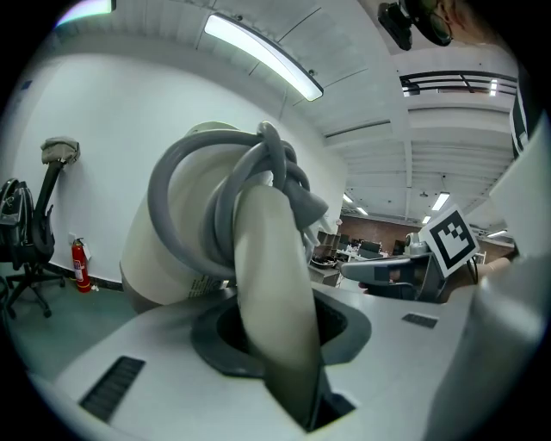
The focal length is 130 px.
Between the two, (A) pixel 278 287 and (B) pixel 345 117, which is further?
(B) pixel 345 117

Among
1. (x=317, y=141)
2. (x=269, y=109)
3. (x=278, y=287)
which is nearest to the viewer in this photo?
(x=278, y=287)

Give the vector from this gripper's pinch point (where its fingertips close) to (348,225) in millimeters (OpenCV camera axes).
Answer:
(3072, 191, 4939)

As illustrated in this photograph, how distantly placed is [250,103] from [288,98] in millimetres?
594

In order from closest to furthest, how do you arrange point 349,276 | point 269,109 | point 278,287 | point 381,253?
point 278,287 < point 349,276 < point 269,109 < point 381,253

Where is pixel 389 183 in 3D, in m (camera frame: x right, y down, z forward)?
(2.704, -0.863, 2.426)

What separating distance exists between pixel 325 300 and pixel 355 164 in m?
3.04

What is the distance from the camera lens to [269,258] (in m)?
0.07

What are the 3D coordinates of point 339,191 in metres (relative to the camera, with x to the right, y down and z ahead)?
(1.230, -0.532, 2.300)

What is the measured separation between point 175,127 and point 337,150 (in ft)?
7.96

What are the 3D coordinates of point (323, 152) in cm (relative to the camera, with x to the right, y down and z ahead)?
(77.1, -108.3, 187.5)

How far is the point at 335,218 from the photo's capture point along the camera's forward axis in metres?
2.32

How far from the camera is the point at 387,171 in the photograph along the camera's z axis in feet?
6.88

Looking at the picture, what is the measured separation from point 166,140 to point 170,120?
188 millimetres

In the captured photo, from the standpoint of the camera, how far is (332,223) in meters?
2.27

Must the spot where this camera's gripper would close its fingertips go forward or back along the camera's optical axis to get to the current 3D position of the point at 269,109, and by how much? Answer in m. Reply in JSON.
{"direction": "forward", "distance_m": 1.122}

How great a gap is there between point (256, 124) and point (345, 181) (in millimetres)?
2055

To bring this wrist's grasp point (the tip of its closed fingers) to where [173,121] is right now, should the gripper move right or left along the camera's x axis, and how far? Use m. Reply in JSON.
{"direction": "left", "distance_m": 0.840}

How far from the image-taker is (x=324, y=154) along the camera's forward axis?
1.89m

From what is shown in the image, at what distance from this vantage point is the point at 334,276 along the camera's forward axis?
185.0 centimetres

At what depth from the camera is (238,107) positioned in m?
1.03

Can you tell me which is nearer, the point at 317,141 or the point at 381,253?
the point at 317,141

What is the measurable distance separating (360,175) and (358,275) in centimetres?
330.0

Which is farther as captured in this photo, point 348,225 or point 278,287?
point 348,225

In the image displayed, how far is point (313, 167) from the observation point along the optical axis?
1780 mm

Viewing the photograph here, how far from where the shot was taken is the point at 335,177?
215.1 centimetres

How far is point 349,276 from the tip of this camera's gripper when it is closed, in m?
0.12
